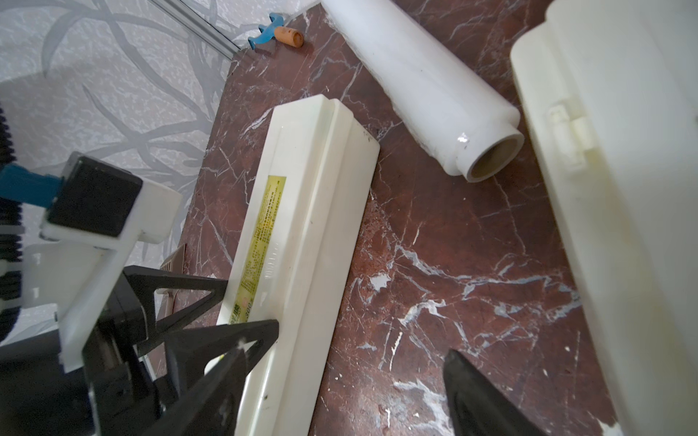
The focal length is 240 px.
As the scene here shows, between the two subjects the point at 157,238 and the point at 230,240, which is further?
the point at 230,240

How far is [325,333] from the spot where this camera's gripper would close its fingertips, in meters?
0.15

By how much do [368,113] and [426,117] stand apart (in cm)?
11.7

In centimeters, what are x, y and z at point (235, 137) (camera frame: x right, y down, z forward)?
(-21.9, -15.9, 50.7)

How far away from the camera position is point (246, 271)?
21.9cm

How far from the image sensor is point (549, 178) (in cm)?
10.1

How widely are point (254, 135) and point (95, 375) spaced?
407mm

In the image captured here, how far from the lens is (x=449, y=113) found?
167mm

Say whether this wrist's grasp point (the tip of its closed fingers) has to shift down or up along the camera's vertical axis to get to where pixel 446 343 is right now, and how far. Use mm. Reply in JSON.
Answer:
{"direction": "down", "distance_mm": 37}

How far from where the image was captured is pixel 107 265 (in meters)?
0.12

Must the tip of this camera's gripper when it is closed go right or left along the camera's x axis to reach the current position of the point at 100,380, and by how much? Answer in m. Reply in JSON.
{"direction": "left", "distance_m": 0.107}

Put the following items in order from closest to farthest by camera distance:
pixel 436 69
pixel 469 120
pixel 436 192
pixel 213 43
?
1. pixel 469 120
2. pixel 436 69
3. pixel 436 192
4. pixel 213 43

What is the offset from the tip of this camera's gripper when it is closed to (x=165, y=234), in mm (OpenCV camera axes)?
(-98, -43, 41)

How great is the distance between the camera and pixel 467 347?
17.7cm

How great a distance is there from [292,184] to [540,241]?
182mm

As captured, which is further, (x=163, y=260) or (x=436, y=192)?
(x=163, y=260)

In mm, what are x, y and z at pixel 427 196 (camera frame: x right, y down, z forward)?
(78, -19, 220)

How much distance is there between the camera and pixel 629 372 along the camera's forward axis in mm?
75

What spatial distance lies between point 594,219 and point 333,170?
16.0cm

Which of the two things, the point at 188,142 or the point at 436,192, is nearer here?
the point at 436,192

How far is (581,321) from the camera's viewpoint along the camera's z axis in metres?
0.14

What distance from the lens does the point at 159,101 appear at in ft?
1.87

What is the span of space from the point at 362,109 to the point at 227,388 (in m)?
0.28

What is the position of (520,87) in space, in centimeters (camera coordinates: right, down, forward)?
(8.0, -5.5, 10.9)

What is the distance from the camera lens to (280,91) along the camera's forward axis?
0.43m

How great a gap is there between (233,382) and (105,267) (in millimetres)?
91

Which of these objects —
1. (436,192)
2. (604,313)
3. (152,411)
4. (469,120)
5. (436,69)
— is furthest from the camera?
(436,192)
